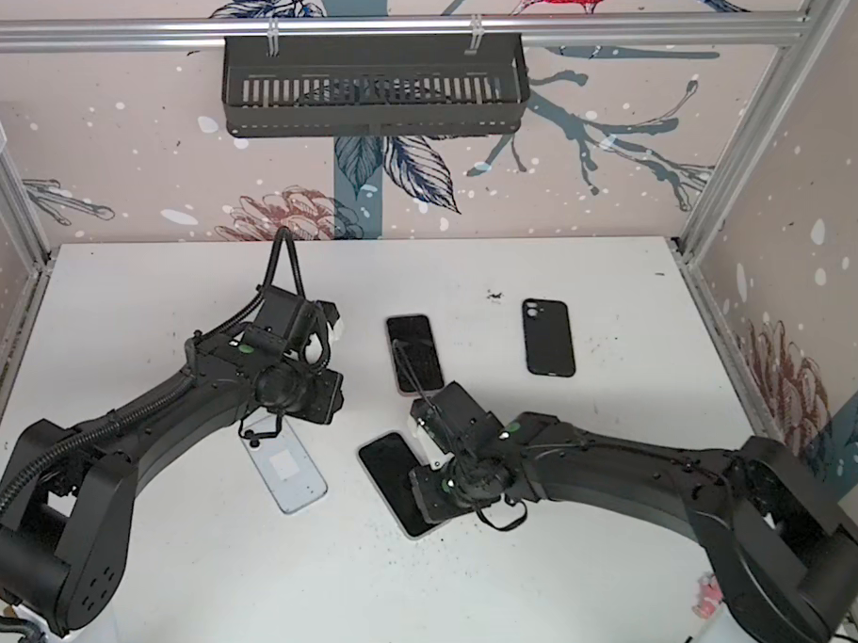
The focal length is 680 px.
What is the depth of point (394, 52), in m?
0.952
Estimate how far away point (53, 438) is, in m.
0.498
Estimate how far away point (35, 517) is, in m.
0.500
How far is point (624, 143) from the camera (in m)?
1.115
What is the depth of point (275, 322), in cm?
73.7
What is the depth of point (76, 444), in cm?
51.1
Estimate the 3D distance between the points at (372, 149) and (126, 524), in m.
0.791
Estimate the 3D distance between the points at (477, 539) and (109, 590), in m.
0.536
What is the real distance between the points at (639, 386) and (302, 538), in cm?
56.0
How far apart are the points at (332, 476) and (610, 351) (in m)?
0.491
